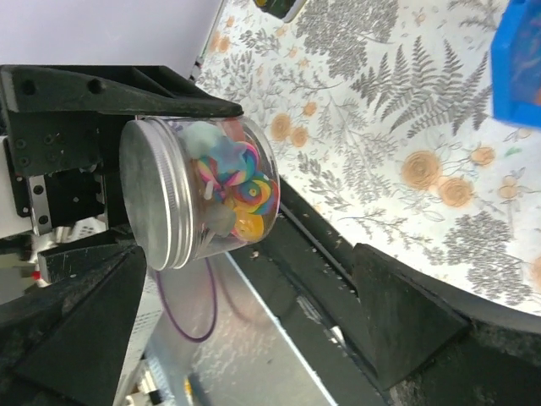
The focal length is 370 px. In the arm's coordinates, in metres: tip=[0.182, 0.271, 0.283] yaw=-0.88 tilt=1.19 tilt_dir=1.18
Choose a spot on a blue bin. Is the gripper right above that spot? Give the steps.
Blue bin: pixel (527, 38)
Spot straight below the gripper: (483, 242)
Error right in the image ≈ 0.060 m
Error up in the image ≈ 0.135 m
Image right, in the arm's axes = (cos(yaw), sin(yaw)) = (cos(-0.88), sin(-0.88)) = (0.637, -0.771)
Image up, in the arm's axes = (-sin(yaw), cos(yaw)) = (0.771, 0.637)
Move = error right * image right + error up * image up = 0.060 * (0.637, -0.771) + 0.135 * (0.771, 0.637) = (0.142, 0.040) m
Target = tip + move = (0.182, 0.271) + (0.142, 0.040) = (0.324, 0.311) m
Length of the move = sqrt(0.142^2 + 0.040^2) = 0.148 m
Lined up (within 0.02 m)? 0.148 >= 0.02, so no
